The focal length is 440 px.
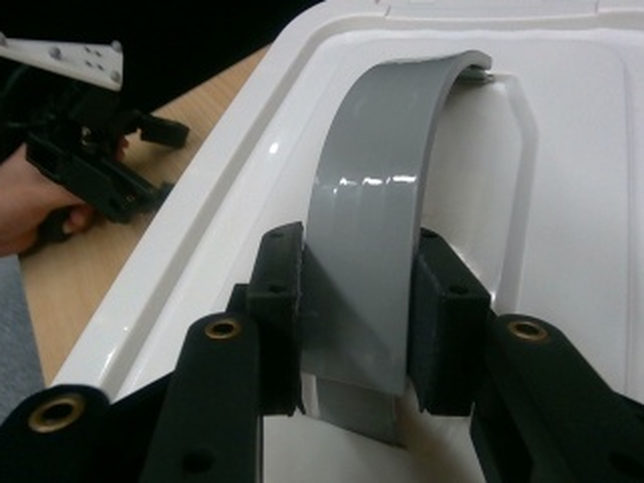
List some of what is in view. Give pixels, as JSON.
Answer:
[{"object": "grey arched plastic handle", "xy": [377, 202]}]

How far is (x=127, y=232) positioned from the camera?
0.361m

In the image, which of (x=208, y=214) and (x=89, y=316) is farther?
(x=89, y=316)

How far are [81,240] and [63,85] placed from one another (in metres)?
0.131

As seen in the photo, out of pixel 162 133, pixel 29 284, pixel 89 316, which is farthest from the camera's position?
pixel 162 133

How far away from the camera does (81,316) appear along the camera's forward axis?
0.316m

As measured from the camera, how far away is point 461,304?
71mm

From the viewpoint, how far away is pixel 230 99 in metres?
0.445

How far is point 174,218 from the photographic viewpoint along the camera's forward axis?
0.673ft

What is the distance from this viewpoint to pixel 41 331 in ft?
1.037

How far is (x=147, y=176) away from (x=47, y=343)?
171mm

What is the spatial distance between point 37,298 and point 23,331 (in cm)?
99.1

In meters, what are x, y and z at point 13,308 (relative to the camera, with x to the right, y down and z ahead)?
(-0.865, 0.189, 1.184)

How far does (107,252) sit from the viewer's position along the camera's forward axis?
35.2 cm

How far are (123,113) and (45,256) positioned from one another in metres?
0.140

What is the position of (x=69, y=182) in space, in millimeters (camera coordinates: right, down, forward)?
(-177, -42, 299)

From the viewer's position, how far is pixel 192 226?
0.653ft

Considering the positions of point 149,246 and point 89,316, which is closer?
point 149,246
